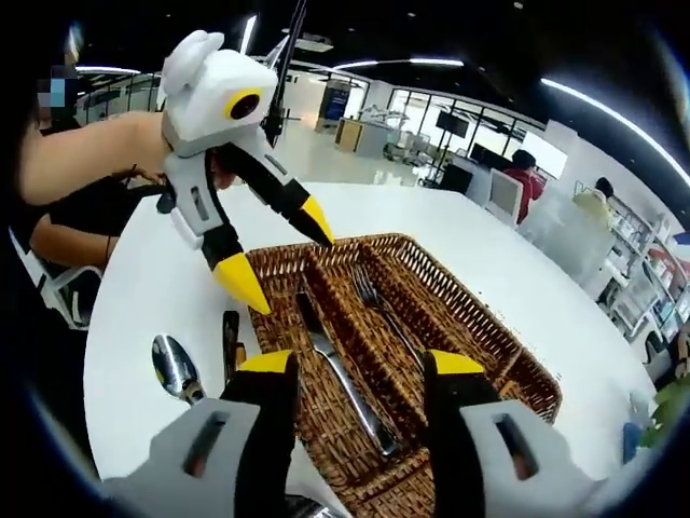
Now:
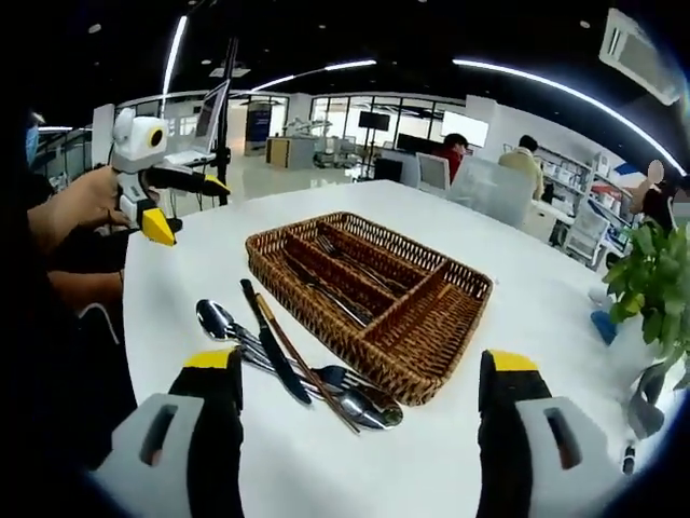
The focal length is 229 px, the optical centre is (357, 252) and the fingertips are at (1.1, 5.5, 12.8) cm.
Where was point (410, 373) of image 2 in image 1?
out of view
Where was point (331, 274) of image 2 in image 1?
[353, 347]
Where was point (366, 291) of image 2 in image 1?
[393, 396]
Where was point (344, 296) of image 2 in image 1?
[363, 384]
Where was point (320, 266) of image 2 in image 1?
[341, 328]
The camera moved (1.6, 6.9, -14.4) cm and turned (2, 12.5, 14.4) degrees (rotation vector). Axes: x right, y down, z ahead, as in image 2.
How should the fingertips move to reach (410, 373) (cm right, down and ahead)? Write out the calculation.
Same point in image 1: out of view, so can't triangulate
Estimated depth ≈ 18.0 cm
Right of the camera ≈ 4.8 cm
Down from the camera ≈ 10.9 cm
From the fingertips = (right, down, depth) - fingertips = (4.8, 10.9, 18.0) - (1.1, 5.5, 12.8) = (3.7, 5.4, 5.2) cm
Would closing now pinch that exact spot? no
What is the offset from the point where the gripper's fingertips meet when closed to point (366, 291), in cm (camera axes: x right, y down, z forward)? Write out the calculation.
Same point in image 1: (393, 396)
Lens distortion: too large to triangulate
Estimated depth ≈ 30.8 cm
Right of the camera ≈ 1.2 cm
Down from the camera ≈ 5.4 cm
From the fingertips = (right, down, depth) - fingertips = (1.2, 5.4, 30.8) - (1.1, 5.5, 12.8) = (0.1, -0.1, 18.0) cm
Would closing now pinch that exact spot? no
